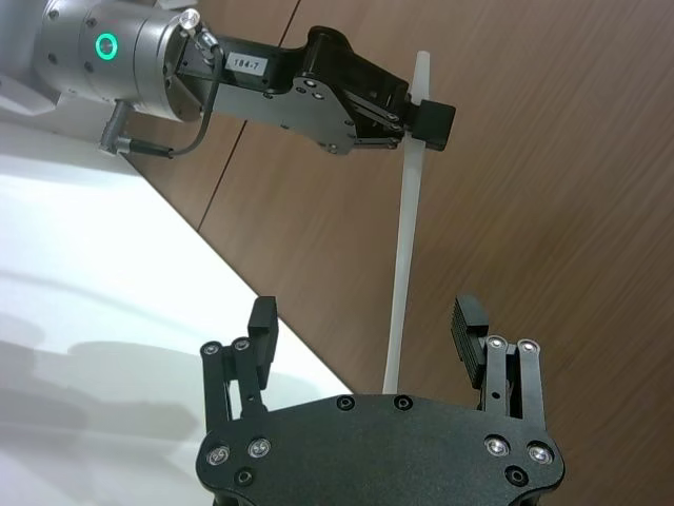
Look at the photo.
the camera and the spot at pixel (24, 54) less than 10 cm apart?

No

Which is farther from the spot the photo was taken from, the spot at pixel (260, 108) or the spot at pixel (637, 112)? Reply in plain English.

Probably the spot at pixel (637, 112).

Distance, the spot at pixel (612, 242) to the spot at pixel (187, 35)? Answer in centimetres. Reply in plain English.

The distance is about 40.2 cm.

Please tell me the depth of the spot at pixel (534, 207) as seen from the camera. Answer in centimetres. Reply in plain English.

Roughly 43.6 cm.

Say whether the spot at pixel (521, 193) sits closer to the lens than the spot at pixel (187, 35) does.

No

